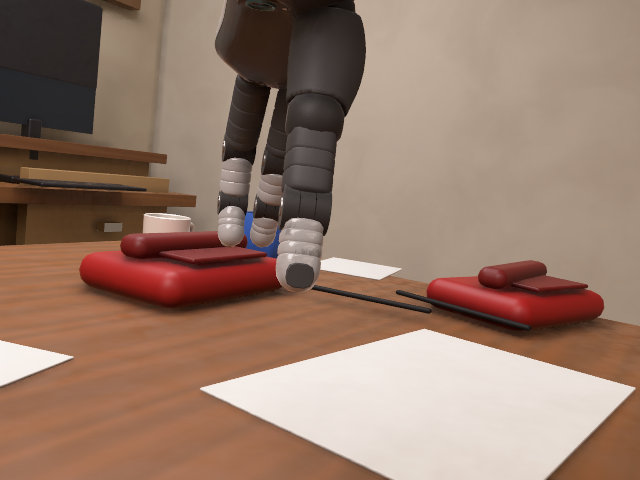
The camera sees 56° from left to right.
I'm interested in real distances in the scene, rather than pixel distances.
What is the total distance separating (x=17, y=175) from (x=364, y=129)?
152.8cm

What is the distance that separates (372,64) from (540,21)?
2.485 feet

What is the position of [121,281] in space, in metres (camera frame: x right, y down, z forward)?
(-0.274, 0.057, 0.829)

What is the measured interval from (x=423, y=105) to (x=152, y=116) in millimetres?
1666

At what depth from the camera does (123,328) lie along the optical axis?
0.705 metres

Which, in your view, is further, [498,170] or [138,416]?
[498,170]

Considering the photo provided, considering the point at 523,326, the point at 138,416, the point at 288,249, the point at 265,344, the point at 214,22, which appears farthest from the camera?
the point at 214,22

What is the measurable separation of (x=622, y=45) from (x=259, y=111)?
2.429 m

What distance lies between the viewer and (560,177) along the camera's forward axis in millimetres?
2431

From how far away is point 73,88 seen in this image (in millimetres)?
2669

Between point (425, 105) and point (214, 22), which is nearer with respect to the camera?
point (425, 105)

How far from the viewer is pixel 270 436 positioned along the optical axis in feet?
1.527

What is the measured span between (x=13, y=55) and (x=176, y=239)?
1.959 m

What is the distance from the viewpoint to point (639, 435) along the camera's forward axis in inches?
22.01

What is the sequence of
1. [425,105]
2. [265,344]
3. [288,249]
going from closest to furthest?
[288,249] < [265,344] < [425,105]

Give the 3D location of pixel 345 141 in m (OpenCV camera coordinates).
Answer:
(0.124, -0.478, 2.917)

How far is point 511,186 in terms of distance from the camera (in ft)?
8.297

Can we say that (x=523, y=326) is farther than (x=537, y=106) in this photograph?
No

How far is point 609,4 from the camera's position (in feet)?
7.615

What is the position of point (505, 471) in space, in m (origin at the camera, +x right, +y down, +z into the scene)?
(0.138, 0.172, 0.447)

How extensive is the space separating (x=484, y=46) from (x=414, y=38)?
327mm

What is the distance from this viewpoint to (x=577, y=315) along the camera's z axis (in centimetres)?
101.6

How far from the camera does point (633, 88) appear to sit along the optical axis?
7.511 feet
